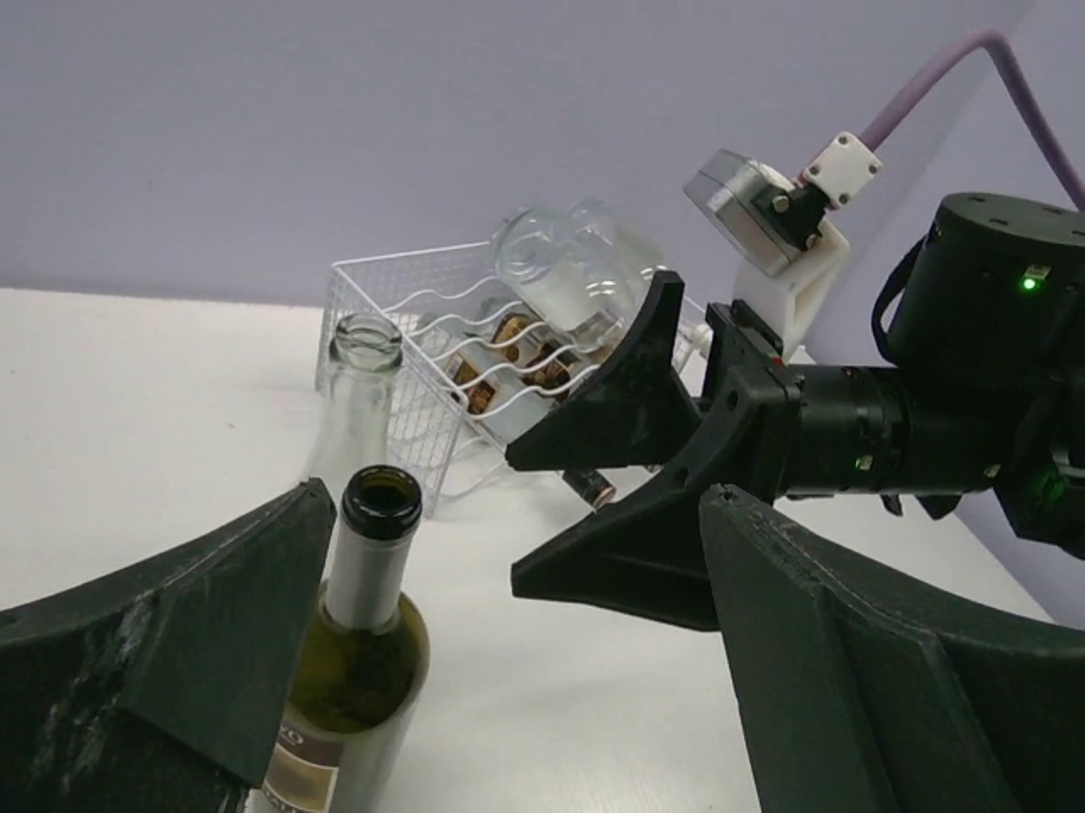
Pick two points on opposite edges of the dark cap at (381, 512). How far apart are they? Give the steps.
Actual size ≈ 2.6 cm
Edges: (381, 466), (381, 539)
Size in pixels = 539 - 466 = 73 px
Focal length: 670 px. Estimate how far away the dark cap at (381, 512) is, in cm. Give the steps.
Distance = focal length · actual size / size in pixels = 670 · 2.6 / 73 = 23.9 cm
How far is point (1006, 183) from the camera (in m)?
0.856
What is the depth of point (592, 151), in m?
0.771
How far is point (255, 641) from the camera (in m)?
0.110
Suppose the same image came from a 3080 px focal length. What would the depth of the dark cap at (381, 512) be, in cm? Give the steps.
Distance = focal length · actual size / size in pixels = 3080 · 2.6 / 73 = 109.7 cm
